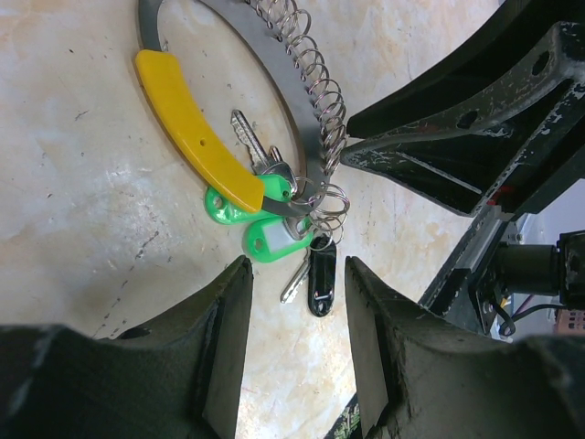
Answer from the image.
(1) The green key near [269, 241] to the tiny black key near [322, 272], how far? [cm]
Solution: 4.6 centimeters
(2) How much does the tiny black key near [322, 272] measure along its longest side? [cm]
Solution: 4.8 centimeters
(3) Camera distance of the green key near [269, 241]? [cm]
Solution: 18.4 centimeters
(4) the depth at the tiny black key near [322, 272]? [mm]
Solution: 214 millimeters
